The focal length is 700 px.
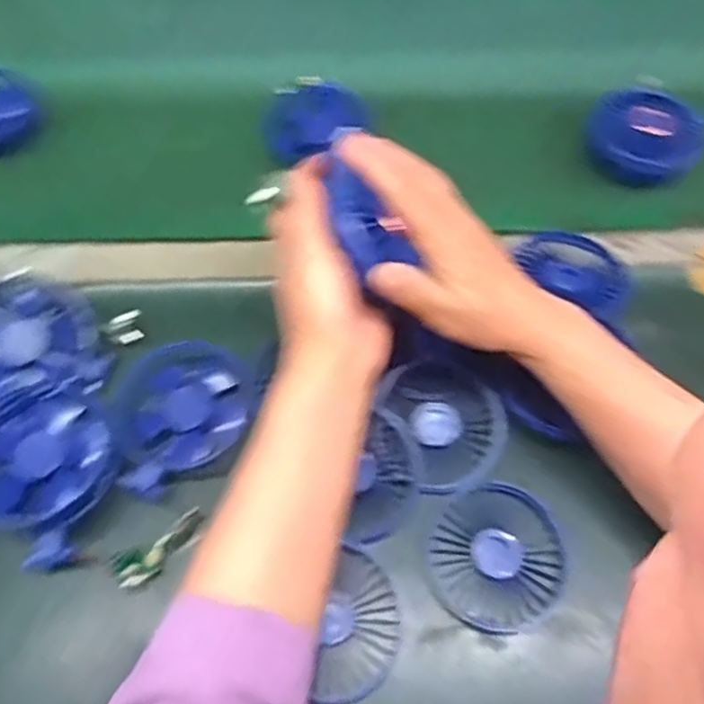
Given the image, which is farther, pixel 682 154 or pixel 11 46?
pixel 11 46

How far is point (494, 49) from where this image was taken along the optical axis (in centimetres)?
69.0

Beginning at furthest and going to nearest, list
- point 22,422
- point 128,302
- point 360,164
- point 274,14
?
point 274,14, point 128,302, point 22,422, point 360,164

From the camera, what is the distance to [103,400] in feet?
1.57

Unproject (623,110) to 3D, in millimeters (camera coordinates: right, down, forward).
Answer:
(230, -205, 580)

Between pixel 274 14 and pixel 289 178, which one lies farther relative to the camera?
pixel 274 14

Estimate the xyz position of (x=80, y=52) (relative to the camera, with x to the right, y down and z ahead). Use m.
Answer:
(-0.287, -0.316, 0.707)

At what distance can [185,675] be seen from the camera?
0.35m

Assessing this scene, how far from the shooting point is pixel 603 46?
0.69 meters

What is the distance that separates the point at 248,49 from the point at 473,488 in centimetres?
49.6

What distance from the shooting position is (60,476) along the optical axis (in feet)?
1.44

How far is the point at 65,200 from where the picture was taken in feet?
2.00

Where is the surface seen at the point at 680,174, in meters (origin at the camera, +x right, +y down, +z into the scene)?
(0.272, -0.148, 0.574)

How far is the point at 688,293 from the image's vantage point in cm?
52.8

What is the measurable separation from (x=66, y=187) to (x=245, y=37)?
0.810 ft

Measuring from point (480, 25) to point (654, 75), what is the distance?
0.18 metres

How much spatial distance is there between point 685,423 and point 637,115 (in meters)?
0.29

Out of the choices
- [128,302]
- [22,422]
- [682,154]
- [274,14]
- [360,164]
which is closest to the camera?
[360,164]

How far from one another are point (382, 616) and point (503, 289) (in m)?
0.21

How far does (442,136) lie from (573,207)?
0.435 feet

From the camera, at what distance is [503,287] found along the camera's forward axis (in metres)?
0.42

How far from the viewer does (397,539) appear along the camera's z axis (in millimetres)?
472

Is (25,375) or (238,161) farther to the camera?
(238,161)
